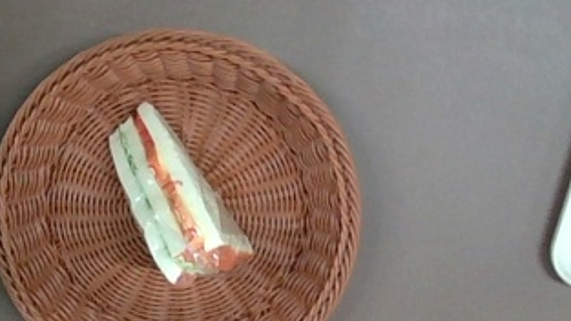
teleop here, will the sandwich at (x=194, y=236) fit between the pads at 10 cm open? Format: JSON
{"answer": true}
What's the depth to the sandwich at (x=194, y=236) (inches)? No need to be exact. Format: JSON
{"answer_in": 19}
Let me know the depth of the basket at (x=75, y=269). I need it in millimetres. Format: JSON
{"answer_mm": 609}
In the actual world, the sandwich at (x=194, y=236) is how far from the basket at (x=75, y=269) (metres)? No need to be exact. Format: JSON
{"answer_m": 0.16}
